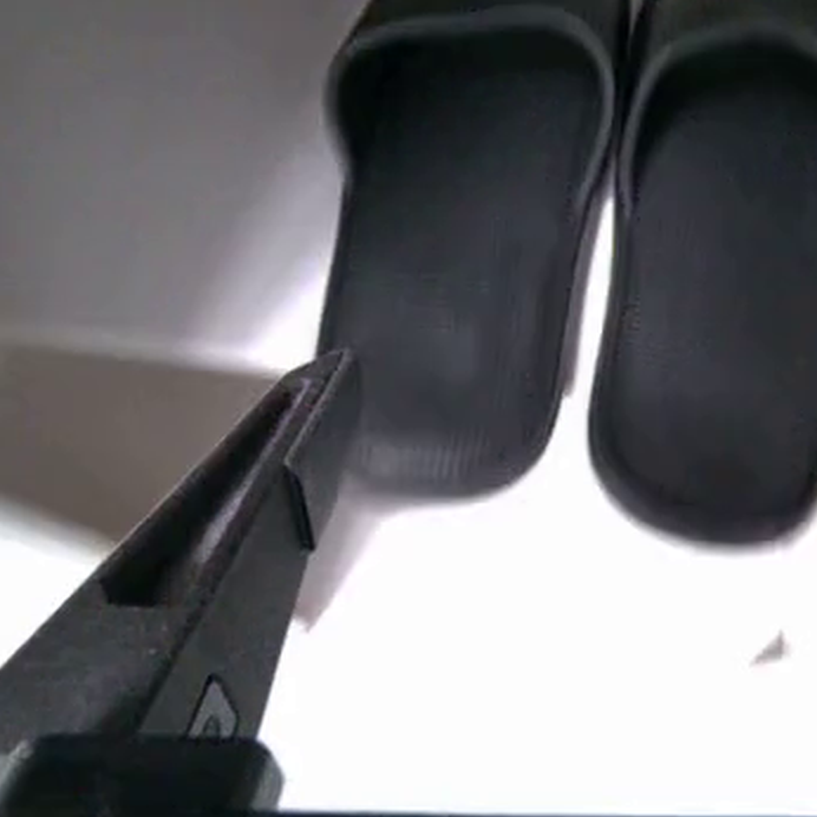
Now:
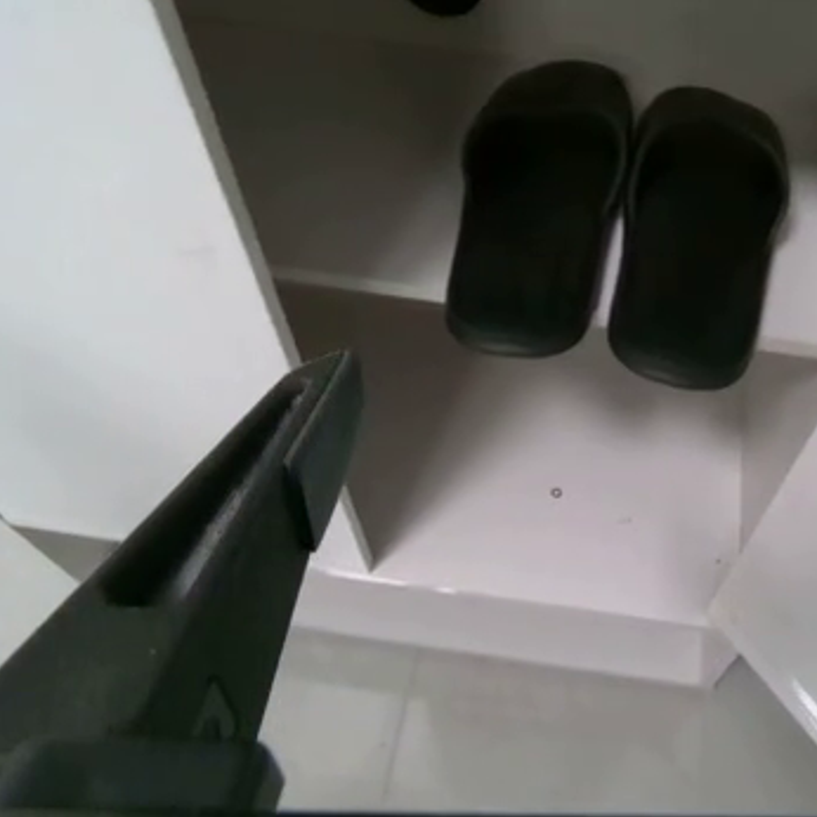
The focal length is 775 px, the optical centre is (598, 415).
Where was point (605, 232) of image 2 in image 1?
[582, 236]
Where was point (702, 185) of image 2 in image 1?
[753, 154]
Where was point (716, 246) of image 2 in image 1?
[778, 271]
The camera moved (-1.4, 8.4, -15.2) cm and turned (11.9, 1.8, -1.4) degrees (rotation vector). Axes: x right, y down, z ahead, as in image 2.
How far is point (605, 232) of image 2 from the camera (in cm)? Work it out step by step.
Same point in image 1: (582, 236)
Lens distortion: small
Without the rotation = (582, 236) rotated by (-11.9, -1.8, 1.4) degrees = (561, 399)
Disparity in y = 399 − 232 = 167 px
Pixels from centre = 399 − 415 = -16 px
Depth = (focal length × move down − pixels from centre × move ahead) / disparity = (775 × 8.4 − (-16) × (-15.2)) / 167 = (6510 − 243.2) / 167 = 6266.8 / 167 = 37.5 cm
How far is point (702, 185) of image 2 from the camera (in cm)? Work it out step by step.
Same point in image 1: (753, 154)
Lens distortion: small
Without the rotation = (753, 154) rotated by (-11.9, -1.8, 1.4) degrees = (725, 328)
Disparity in y = 328 − 185 = 143 px
Pixels from centre = 328 − 415 = -87 px
Depth = (focal length × move down − pixels from centre × move ahead) / disparity = (775 × 8.4 − (-87) × (-15.2)) / 143 = (6510 − 1322.4) / 143 = 5187.6 / 143 = 36.3 cm
